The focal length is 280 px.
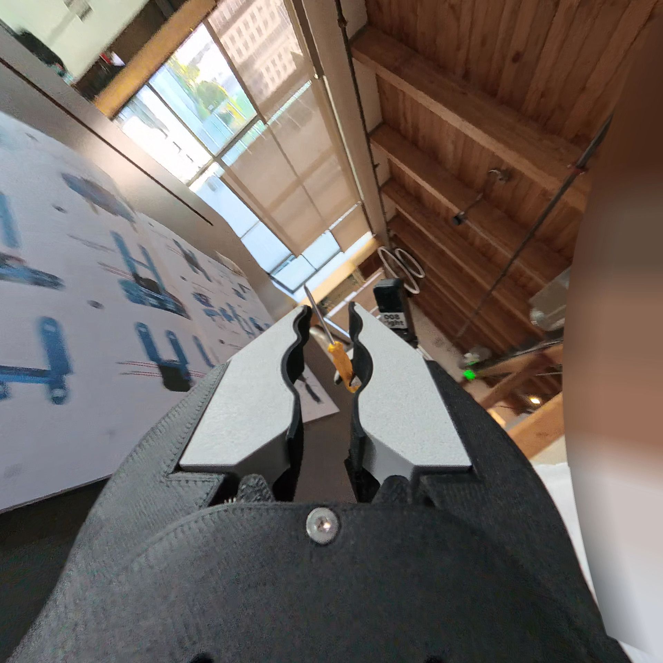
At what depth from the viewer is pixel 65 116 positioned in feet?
1.121

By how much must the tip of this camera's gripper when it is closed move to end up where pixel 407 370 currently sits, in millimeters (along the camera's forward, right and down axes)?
(-62, 25, 27)

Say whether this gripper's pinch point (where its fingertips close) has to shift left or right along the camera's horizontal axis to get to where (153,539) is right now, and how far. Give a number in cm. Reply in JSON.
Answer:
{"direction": "left", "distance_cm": 3.1}

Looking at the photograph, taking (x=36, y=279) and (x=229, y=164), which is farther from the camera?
(x=229, y=164)

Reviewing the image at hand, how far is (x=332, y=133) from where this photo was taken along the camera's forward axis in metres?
4.000

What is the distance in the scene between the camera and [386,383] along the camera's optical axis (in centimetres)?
8.6

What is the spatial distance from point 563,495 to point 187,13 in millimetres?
3713

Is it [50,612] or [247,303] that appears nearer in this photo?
[50,612]

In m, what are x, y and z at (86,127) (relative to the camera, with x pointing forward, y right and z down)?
(0.379, -0.334, -0.277)

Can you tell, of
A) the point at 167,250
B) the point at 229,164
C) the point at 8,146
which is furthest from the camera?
the point at 229,164

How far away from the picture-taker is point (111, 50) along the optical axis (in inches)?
104.09

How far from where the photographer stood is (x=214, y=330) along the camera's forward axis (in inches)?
10.35

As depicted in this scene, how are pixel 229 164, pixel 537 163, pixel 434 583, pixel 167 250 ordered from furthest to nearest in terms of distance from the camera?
pixel 229 164 > pixel 537 163 > pixel 167 250 > pixel 434 583

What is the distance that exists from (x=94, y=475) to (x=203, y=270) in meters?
0.298

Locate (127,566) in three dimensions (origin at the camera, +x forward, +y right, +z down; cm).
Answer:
(4.5, -3.3, 3.8)

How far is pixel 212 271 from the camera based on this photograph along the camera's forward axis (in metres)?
0.384

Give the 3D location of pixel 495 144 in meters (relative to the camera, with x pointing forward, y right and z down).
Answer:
(2.443, 1.439, -1.645)

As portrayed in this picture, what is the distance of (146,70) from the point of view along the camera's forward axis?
2.514 m

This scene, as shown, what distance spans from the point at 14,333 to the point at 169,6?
13.477 ft

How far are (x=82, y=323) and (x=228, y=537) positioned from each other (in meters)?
0.147

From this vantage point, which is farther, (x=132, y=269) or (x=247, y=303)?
(x=247, y=303)

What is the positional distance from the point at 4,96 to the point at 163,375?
33.0 cm

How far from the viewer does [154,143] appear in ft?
10.160

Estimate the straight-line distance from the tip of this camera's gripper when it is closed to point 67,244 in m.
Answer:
0.164

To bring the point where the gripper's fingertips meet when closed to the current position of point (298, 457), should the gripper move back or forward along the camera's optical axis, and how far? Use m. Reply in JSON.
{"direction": "forward", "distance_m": 0.076}

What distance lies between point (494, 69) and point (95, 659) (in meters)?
3.484

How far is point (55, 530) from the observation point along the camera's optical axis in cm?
8.8
